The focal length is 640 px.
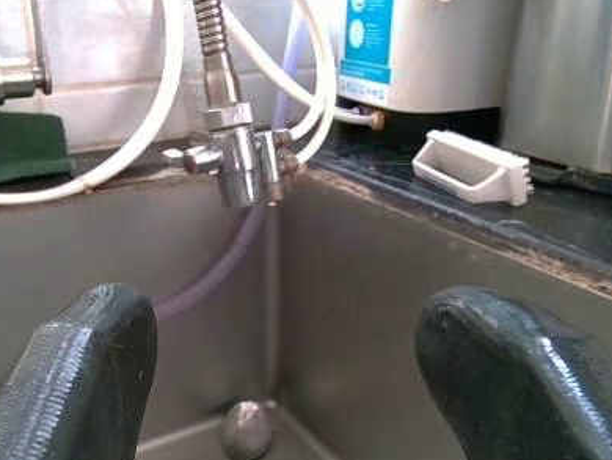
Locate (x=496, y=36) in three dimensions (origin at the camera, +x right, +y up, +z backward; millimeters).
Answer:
(123, 125, -433)

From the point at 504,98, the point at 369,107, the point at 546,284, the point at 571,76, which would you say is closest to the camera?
the point at 546,284

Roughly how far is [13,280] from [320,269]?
0.20 meters

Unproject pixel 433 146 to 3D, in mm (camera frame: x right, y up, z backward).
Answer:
(78, 51, -403)

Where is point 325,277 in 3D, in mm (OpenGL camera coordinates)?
(12, -33, -439)

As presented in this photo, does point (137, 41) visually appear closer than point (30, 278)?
No

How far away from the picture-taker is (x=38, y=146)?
0.41 meters

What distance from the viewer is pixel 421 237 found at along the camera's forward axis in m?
0.36

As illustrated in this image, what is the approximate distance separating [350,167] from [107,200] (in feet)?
0.53

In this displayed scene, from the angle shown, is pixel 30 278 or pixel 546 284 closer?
pixel 546 284

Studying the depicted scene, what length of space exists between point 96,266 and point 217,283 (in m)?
0.10

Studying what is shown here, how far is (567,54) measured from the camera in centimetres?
38.3

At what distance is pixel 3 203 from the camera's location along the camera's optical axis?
356 mm

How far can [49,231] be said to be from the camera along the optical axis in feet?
1.28

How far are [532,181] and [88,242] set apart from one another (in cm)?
28.1

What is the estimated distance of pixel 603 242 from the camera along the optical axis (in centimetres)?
30.6

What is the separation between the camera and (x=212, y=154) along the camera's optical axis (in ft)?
1.03

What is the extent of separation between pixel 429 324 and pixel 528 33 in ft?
1.13

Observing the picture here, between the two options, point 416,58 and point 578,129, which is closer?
point 578,129

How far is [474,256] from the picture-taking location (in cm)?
32.9

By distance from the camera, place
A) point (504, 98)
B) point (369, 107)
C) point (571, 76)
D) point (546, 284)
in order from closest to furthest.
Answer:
point (546, 284) → point (571, 76) → point (504, 98) → point (369, 107)

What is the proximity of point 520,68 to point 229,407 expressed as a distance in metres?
0.34

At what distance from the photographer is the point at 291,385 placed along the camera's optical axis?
1.657 ft
